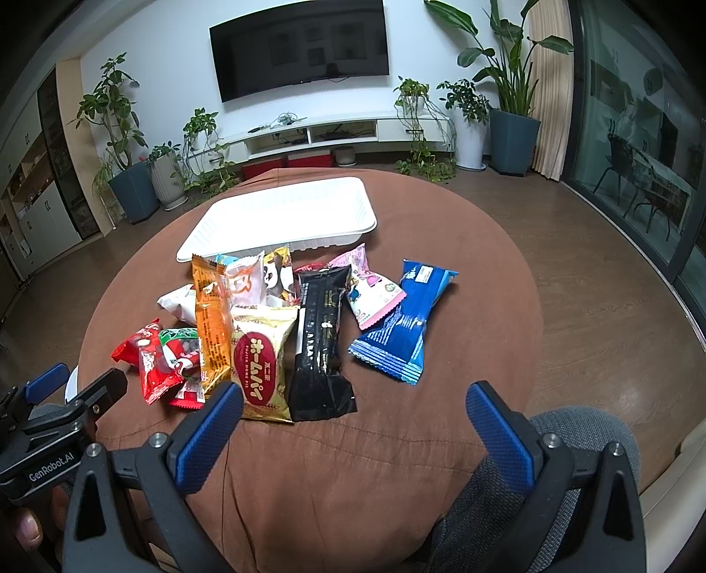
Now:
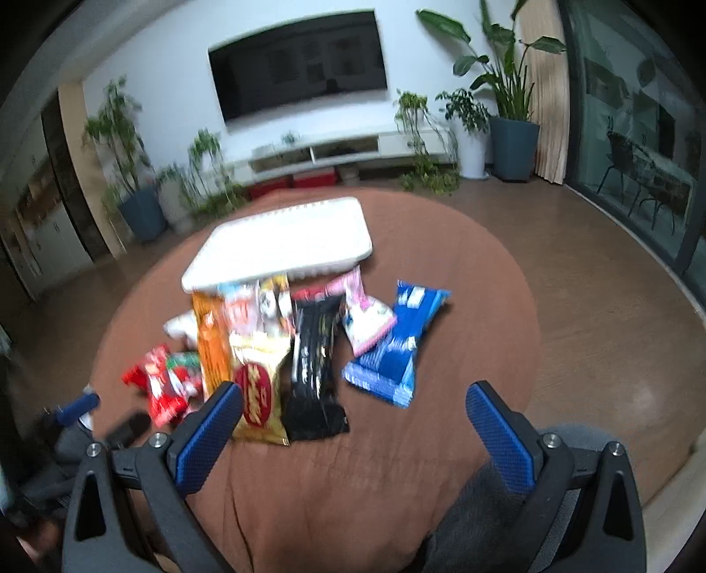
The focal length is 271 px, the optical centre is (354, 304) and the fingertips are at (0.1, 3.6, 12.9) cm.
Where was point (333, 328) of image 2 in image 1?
[340, 301]
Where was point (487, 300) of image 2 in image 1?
[493, 283]
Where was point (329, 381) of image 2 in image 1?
[336, 357]
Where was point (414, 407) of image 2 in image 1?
[423, 386]
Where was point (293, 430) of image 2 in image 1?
[297, 409]
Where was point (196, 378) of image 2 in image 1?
[192, 353]
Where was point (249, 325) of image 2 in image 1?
[252, 296]
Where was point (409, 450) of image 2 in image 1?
[419, 430]
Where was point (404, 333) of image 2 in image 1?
[413, 311]
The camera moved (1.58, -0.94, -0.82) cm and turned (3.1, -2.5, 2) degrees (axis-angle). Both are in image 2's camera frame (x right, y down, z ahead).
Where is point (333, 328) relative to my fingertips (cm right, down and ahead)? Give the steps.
Match in image 1: (340, 301)
Lens distortion: small
With the camera's turn undone = (340, 301) rotated by (-3.1, 2.5, -2) degrees = (352, 316)
Parallax in x = 352 − 333 = 19 px
Pixels from centre = 352 − 354 = -2 px
Depth = (focal length × move right − pixels from centre × move ahead) ÷ parallax = (271 × 1.58 − (-2) × (-0.82)) ÷ 19 = (428.18 − 1.64) ÷ 19 = 426.54 ÷ 19 = 22.4 cm
Right of the camera = (x − centre x) × depth ÷ focal length = (333 − 354) × 22.4 ÷ 271 = -1.7 cm
Down from the camera = (y − centre y) × depth ÷ focal length = (328 − 304) × 22.4 ÷ 271 = 2.0 cm
Offset = (right, down, depth) − fingertips = (-1.7, 2.0, 22.4) − (0.1, 3.6, 12.9) = (-1.8, -1.6, 9.5) cm
Between the fingers? no
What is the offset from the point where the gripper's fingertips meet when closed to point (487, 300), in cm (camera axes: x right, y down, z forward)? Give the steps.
Match in image 1: (493, 283)
Lens distortion: too large to triangulate
Depth ≈ 25.5 cm
Right of the camera ≈ 13.8 cm
Down from the camera ≈ -0.4 cm
Offset = (right, down, depth) − fingertips = (13.8, -0.4, 25.5) − (0.1, 3.6, 12.9) = (13.7, -4.0, 12.6) cm
Between the fingers? no
